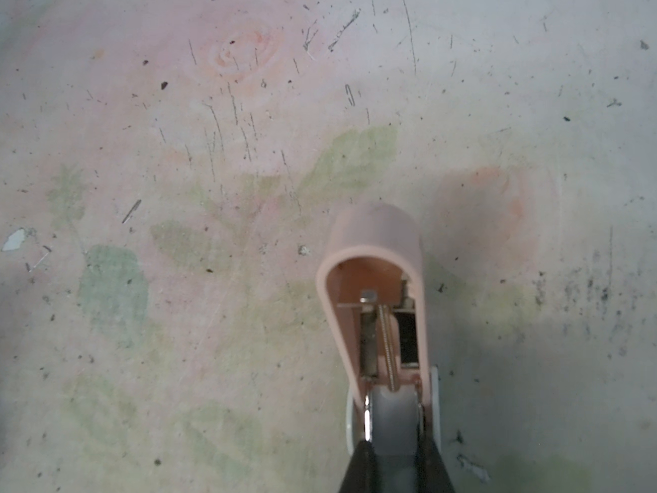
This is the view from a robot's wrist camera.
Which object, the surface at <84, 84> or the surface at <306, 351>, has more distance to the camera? surface at <84, 84>
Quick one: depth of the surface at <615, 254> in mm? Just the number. 109
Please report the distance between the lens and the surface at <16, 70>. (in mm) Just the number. 241
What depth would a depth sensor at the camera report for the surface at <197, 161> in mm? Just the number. 180
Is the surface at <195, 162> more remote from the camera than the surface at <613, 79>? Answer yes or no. yes
